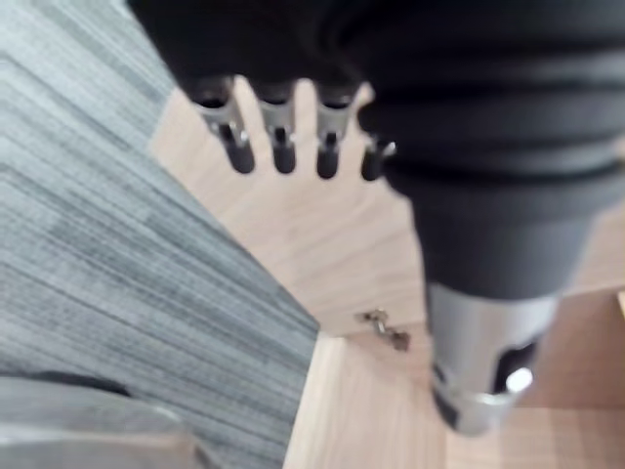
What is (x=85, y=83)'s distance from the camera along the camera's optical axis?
45.8 centimetres

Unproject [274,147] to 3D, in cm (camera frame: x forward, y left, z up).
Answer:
(15.1, 2.3, 4.7)

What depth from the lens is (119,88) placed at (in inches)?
19.38

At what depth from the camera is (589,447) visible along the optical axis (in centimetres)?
48.6

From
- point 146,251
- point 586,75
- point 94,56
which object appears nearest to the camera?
point 586,75

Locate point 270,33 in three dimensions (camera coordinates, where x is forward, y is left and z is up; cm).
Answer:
(5.4, 0.9, 3.7)

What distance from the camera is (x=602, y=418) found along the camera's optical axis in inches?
19.46

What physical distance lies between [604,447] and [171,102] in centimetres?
82.7

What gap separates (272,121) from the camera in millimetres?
135

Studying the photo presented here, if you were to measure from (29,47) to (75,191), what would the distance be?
23.1 centimetres

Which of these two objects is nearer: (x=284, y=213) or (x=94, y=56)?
(x=284, y=213)

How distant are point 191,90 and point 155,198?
0.43m

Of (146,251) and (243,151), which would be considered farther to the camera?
(146,251)

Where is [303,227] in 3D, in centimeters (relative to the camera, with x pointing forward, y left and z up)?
(39.3, 2.3, 1.8)

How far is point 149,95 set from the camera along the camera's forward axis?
0.53 m

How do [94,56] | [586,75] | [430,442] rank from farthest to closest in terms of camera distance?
[430,442] > [94,56] > [586,75]

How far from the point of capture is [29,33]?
42.7cm

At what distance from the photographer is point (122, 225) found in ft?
1.39

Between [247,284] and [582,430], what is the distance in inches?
25.00

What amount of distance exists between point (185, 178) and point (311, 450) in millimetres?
445

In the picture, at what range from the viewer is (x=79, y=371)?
0.34m

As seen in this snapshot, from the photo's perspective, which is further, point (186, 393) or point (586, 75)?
point (186, 393)

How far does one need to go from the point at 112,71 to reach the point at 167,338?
0.44 meters
